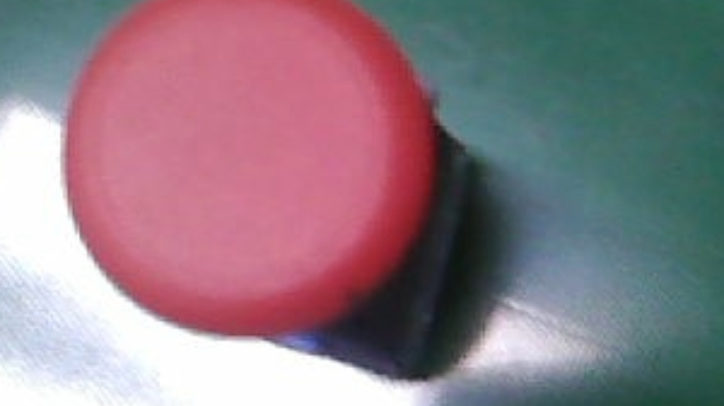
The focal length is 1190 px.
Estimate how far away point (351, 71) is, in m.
0.115
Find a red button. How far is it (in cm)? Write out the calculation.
Location: (252, 138)
Opposite edges: (66, 153), (435, 153)
Apparent size = 435 - 66 = 369 px
True size ≈ 3.5 cm
Distance from the camera = focal length * true size / apparent size = 1190 * 3.5 / 369 = 11.3 cm
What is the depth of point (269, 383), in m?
0.192
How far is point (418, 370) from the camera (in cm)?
19.3
